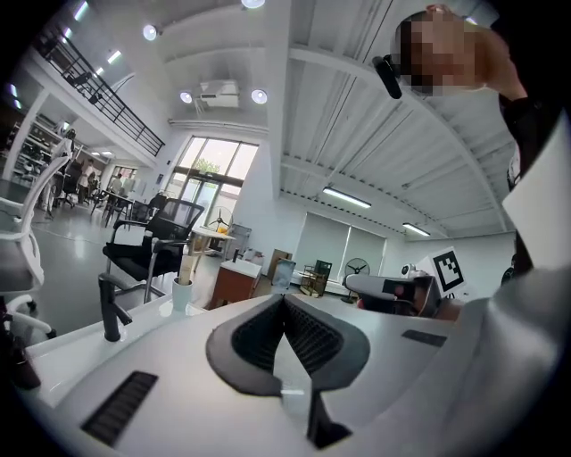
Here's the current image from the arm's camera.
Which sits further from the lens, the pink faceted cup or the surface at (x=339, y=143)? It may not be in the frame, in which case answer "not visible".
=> not visible
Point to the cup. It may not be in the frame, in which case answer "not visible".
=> (x=183, y=293)
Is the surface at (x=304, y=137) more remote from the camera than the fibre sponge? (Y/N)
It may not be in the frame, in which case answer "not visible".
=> not visible
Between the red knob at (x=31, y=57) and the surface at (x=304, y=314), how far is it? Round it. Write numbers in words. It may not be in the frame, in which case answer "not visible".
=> not visible
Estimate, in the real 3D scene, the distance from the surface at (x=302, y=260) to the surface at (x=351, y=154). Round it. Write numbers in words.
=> Eleven feet.
